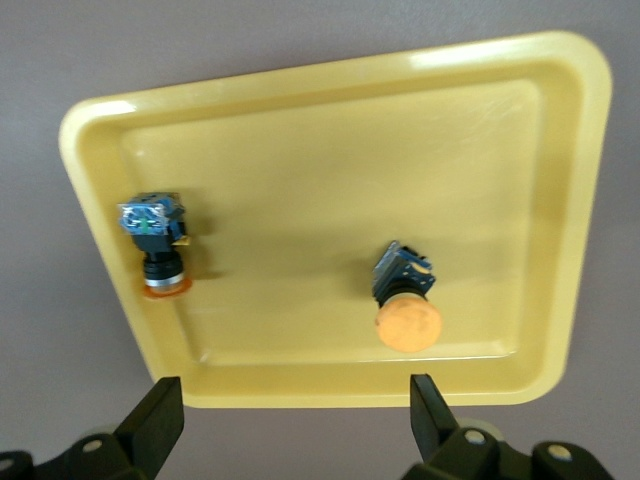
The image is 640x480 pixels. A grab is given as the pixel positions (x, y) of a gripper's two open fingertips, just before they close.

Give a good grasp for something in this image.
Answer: [[358, 304], [451, 294]]

